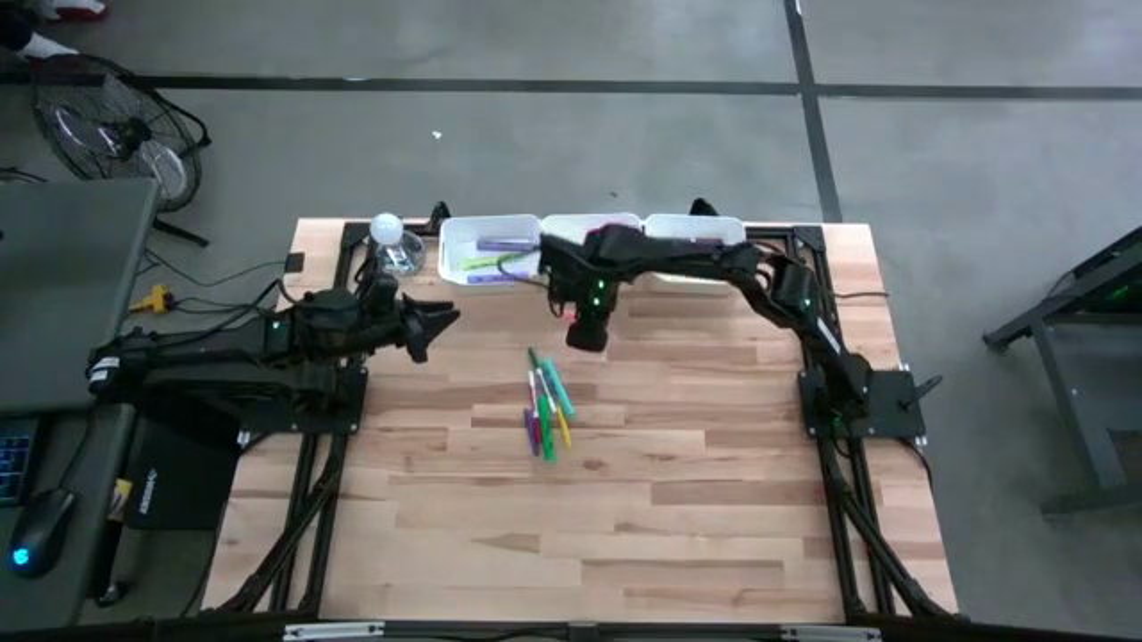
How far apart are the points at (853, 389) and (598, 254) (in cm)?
46.2
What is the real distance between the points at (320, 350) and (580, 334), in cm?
39.4
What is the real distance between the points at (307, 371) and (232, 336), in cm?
15.4
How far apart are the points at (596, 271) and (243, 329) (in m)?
0.492
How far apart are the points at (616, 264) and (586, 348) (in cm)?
19.3
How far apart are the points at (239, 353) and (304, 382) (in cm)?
15.0
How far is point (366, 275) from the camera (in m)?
0.832
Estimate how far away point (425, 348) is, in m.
0.791
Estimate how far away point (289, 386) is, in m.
0.884
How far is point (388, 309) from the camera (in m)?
0.811
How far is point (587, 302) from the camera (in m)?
0.941
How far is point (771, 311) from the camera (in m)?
0.750
